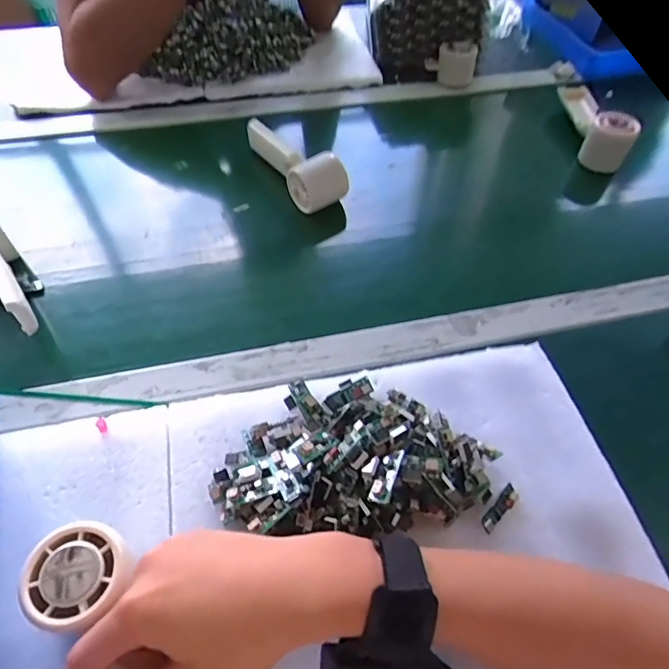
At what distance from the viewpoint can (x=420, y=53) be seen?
744mm

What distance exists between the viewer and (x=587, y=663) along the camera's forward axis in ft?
0.828

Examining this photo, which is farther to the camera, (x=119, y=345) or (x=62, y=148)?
(x=62, y=148)

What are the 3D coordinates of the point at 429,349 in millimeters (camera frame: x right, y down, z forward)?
(91, 14, 458)

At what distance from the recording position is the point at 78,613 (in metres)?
0.260

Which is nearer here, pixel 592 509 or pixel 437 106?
pixel 592 509

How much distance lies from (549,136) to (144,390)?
2.460ft

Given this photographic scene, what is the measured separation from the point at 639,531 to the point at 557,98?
25.47 inches

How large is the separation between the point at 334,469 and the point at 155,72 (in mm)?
674

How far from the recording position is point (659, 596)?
0.923ft

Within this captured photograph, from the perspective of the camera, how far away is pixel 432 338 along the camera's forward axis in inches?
18.40

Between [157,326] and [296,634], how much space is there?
0.316 m

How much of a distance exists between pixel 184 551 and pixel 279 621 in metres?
0.062

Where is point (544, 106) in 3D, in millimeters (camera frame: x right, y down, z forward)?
(351, -382, 797)

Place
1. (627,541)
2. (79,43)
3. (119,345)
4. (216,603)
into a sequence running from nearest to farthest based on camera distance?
(216,603), (627,541), (119,345), (79,43)

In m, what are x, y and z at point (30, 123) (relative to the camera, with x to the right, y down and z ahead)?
(-0.446, -0.309, 0.699)

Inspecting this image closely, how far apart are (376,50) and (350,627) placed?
820 millimetres

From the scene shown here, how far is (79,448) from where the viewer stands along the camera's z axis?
1.196 feet

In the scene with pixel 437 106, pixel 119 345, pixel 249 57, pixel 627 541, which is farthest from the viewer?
pixel 437 106

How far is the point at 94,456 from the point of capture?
361mm

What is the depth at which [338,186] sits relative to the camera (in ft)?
1.760

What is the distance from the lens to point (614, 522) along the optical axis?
351 millimetres
